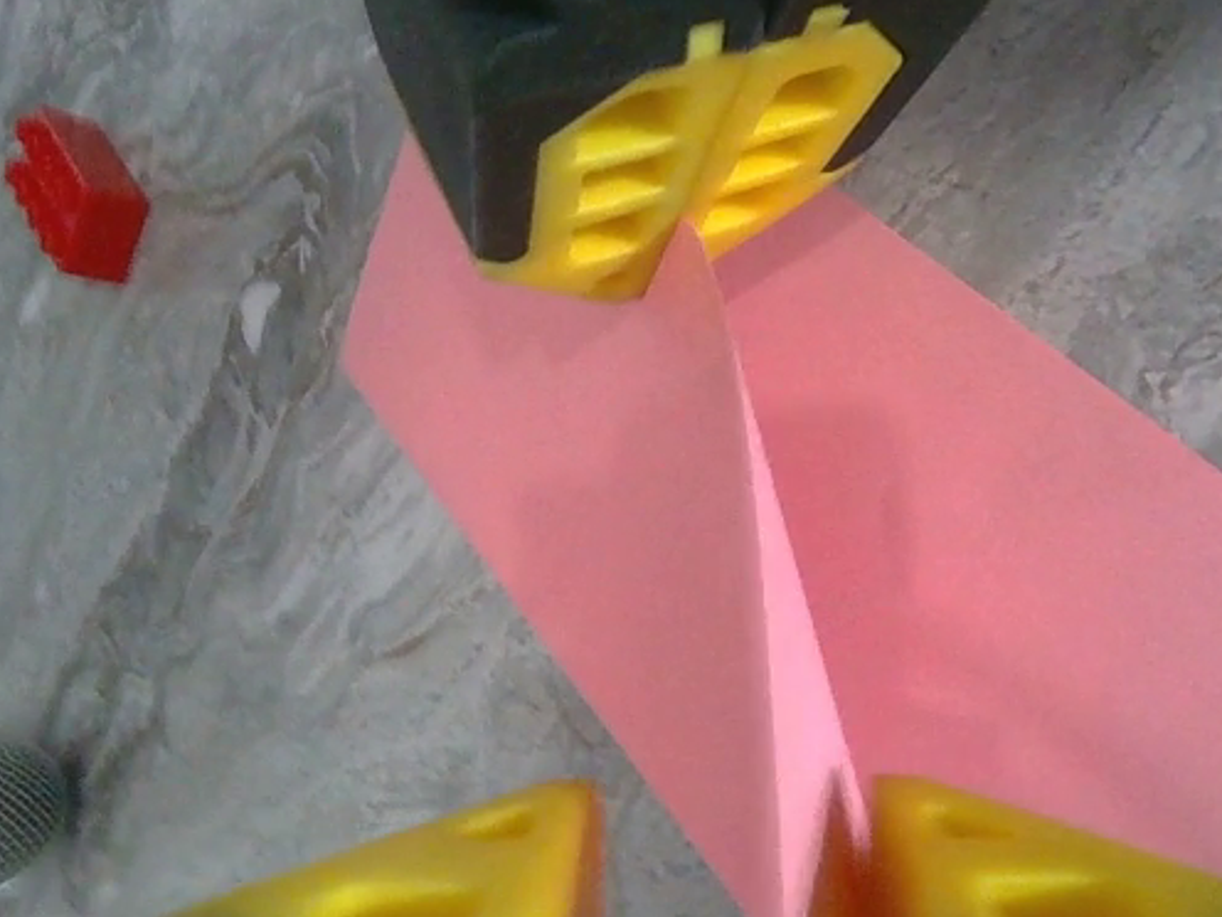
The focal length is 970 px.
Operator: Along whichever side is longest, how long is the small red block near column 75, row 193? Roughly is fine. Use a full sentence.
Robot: The longest side of the small red block near column 75, row 193 is approximately 0.07 m.
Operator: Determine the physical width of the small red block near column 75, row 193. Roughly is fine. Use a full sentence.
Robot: The real width of the small red block near column 75, row 193 is roughly 0.04 m.
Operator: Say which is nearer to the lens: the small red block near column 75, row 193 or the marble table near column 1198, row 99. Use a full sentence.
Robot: Of the small red block near column 75, row 193 and the marble table near column 1198, row 99, the shallower in depth is the marble table.
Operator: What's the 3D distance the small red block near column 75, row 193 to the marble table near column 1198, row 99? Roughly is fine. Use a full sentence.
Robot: As the crow flies, the small red block near column 75, row 193 to the marble table near column 1198, row 99 is 0.32 m.
